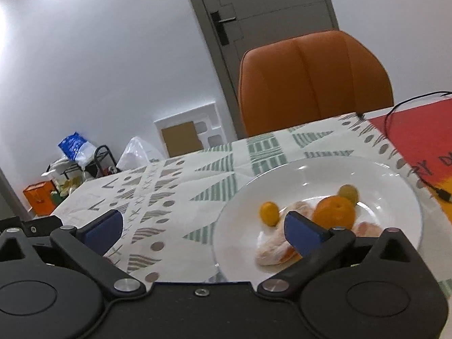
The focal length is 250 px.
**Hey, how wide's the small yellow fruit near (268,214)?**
0.023 metres

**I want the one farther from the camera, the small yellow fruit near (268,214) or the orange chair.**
The orange chair

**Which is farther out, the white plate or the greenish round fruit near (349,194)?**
The white plate

